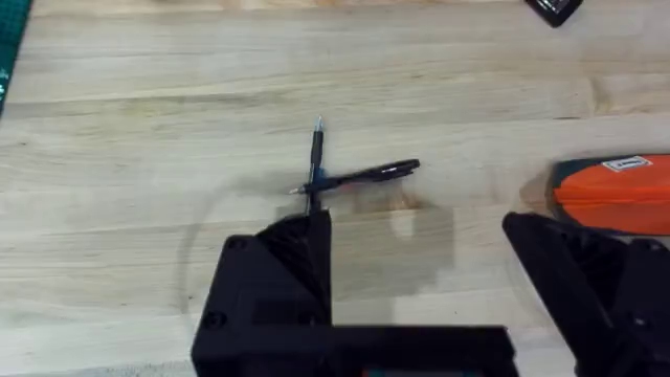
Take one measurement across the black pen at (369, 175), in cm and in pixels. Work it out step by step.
Real size ≈ 14.3 cm
Endpoints: (290, 193), (420, 164)
Apparent size = √((420 − 290)² + (193 − 164)²) = 133 px
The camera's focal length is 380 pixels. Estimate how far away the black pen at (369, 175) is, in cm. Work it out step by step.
Distance from the camera = focal length × real size / apparent size = 380 × 14.3 / 133 = 40.9 cm
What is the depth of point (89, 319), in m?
0.39
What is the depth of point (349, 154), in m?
0.41
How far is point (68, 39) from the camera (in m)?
0.40
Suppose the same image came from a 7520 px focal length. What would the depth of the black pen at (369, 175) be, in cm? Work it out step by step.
Distance from the camera = focal length × real size / apparent size = 7520 × 14.3 / 133 = 808.5 cm
